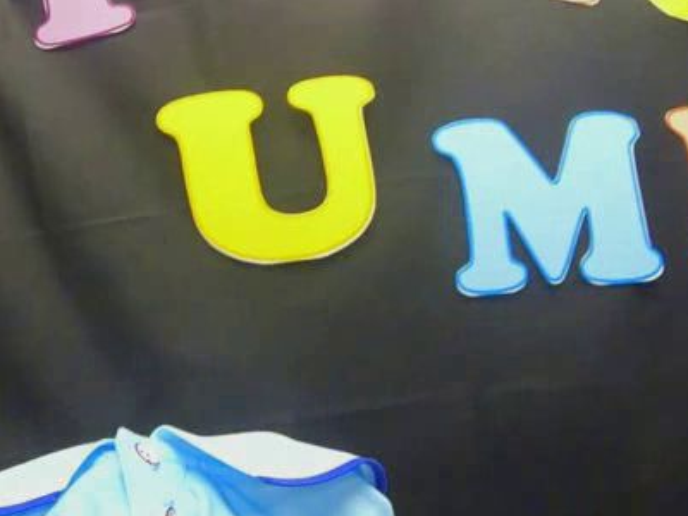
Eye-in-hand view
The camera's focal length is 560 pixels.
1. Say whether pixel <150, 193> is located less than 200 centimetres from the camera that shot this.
Yes
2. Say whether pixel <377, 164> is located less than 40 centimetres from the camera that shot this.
No
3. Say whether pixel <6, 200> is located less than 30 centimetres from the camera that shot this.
No
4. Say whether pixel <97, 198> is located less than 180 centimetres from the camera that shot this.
Yes
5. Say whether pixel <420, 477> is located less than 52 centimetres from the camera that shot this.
No
